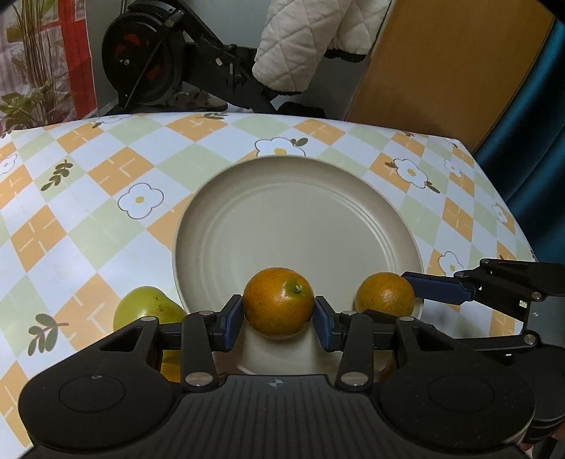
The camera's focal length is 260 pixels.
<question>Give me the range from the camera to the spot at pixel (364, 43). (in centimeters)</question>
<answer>51.3 cm</answer>
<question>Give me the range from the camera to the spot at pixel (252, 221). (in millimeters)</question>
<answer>217 mm</answer>
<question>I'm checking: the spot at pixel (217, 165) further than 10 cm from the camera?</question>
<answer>yes</answer>
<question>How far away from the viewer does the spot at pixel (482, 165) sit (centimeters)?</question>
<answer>47.2 cm</answer>
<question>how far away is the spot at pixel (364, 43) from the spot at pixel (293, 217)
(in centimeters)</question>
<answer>60.2 cm</answer>
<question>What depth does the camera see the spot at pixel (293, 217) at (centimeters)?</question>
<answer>22.8 cm</answer>
